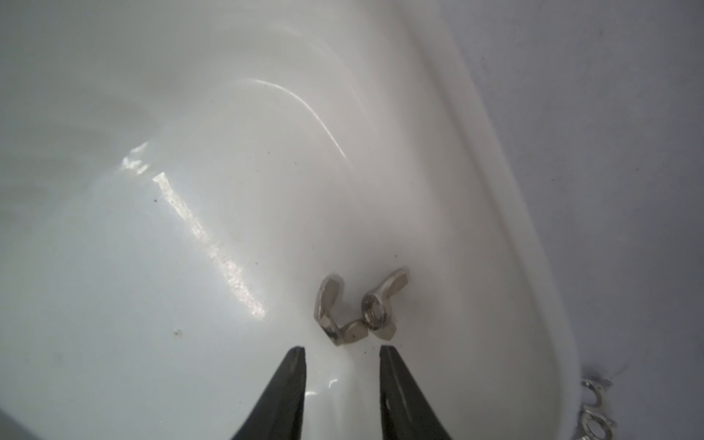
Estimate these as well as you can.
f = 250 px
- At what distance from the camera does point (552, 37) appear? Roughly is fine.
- 0.10 metres
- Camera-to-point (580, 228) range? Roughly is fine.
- 0.12 metres
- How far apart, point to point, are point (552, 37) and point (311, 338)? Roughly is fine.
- 0.16 metres
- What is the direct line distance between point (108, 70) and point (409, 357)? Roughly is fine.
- 0.17 metres
